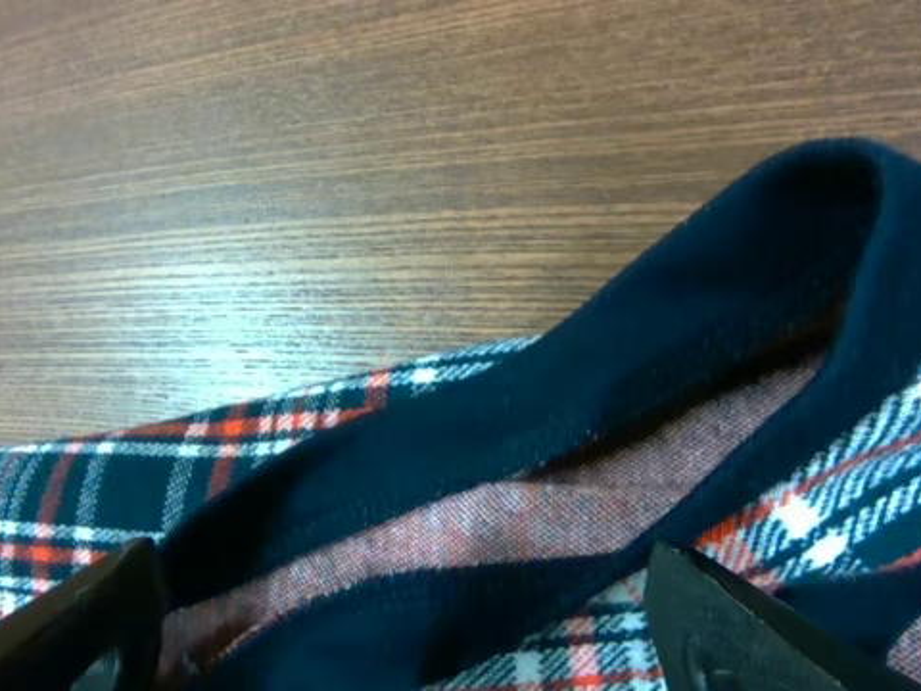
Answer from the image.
### Is moving up or moving down in the wrist cam view what aims the gripper at the navy-trimmed armhole at <850, 229>?
up

### left shift needed to align gripper with the navy-trimmed armhole at <850, 229>?
No.

### Checking: how far is the navy-trimmed armhole at <850, 229> from my camera right now, in inches? Leave out the unit.
4.3

